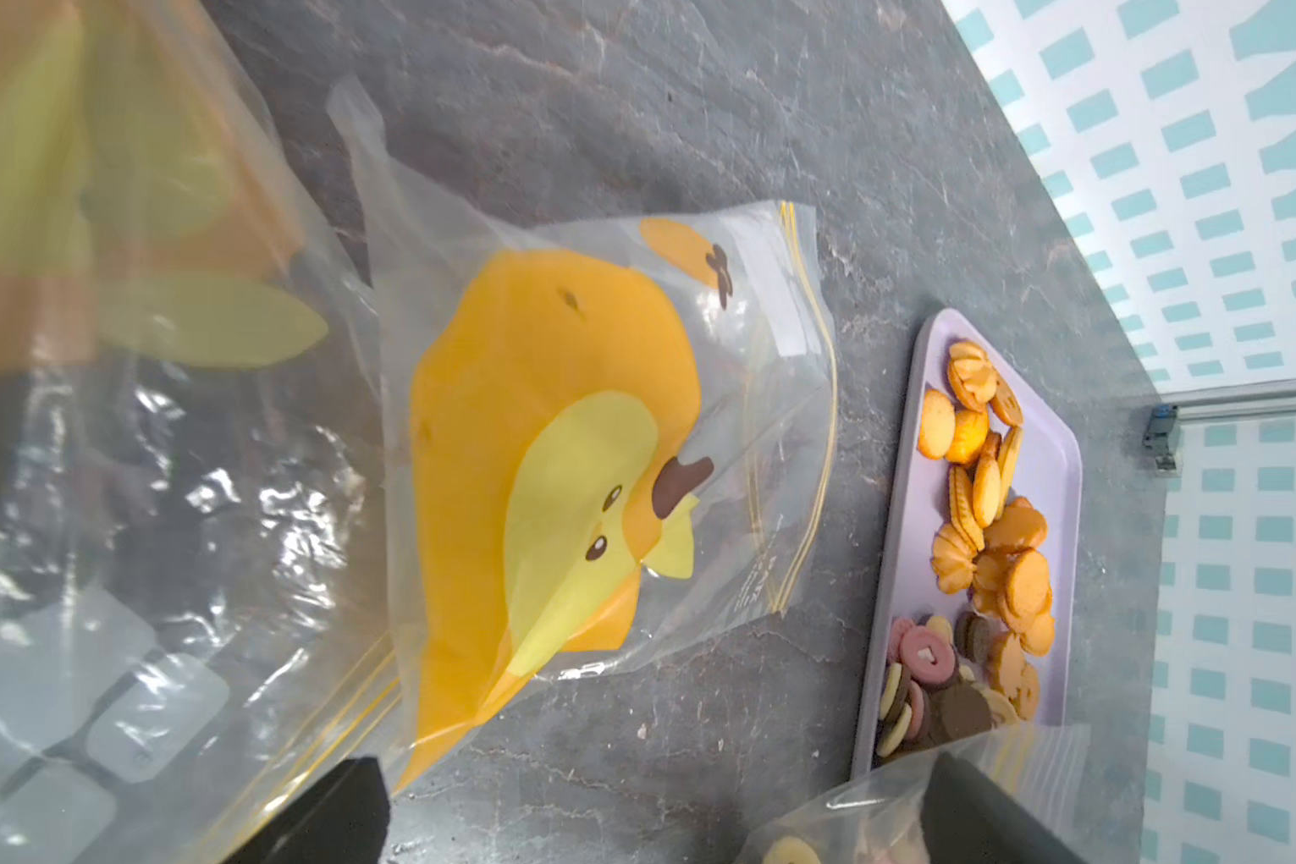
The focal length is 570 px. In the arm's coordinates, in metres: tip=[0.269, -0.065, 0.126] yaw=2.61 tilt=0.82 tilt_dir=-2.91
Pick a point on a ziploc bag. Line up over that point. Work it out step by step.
Ziploc bag: pixel (609, 379)
Spot straight below the gripper: (433, 653)
Error right in the image ≈ 0.006 m
Error up in the image ≈ 0.070 m
Image right, in the arm's axes = (cos(yaw), sin(yaw)) = (cos(2.61), sin(2.61)) = (-0.862, 0.507)
Image up, in the arm's axes = (-sin(yaw), cos(yaw)) = (-0.507, -0.862)
Move = error right · image right + error up · image up = 0.006 · (-0.862, 0.507) + 0.070 · (-0.507, -0.862) = (-0.041, -0.057) m
Goal = tip + move = (0.269, -0.065) + (-0.041, -0.057) = (0.228, -0.122) m
Length of the move = √((-0.041)² + (-0.057)²) = 0.070 m
Lined up before the move (within 0.02 m)? 0.070 ≥ 0.02, so no
